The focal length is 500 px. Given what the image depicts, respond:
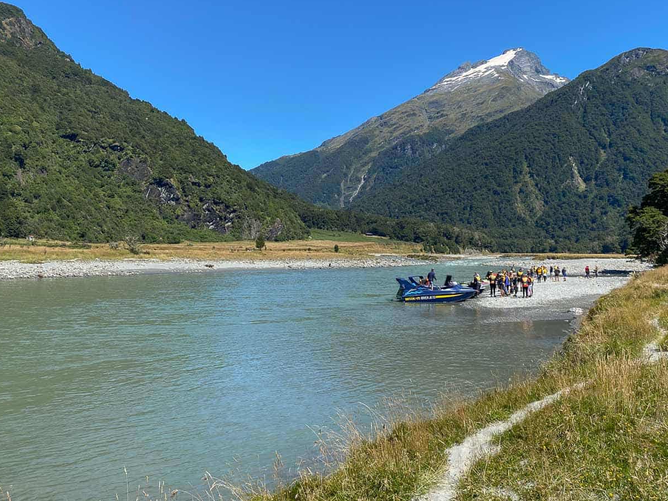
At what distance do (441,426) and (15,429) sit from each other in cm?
1129

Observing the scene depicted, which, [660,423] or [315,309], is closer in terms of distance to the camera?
[660,423]

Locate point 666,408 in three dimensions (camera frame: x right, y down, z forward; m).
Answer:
(4.87, 2.32, 7.13)

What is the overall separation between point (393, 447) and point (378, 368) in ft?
38.2

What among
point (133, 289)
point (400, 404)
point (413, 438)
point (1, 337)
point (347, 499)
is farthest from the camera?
point (133, 289)

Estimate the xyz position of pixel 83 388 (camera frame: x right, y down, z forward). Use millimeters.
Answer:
(-8295, 4606, 17071)

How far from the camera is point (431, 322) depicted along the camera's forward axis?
1261 inches

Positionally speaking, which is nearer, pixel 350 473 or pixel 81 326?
pixel 350 473

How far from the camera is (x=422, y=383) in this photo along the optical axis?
55.6ft

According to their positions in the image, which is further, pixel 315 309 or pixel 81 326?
pixel 315 309

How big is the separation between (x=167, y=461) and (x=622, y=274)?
7498 cm

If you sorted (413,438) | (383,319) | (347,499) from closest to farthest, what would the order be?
(347,499)
(413,438)
(383,319)

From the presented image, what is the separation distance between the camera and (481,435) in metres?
8.27

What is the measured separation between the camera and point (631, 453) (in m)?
6.07

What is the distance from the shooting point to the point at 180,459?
37.1ft

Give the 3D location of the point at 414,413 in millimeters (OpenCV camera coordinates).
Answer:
(1896, 3835, 11687)

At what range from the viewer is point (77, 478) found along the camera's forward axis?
414 inches

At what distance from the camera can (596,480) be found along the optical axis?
5739 mm

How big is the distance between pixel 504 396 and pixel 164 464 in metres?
7.46

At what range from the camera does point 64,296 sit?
45194 mm

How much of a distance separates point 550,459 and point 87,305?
131 ft

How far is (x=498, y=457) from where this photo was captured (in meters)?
6.98

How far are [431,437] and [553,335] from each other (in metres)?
20.1
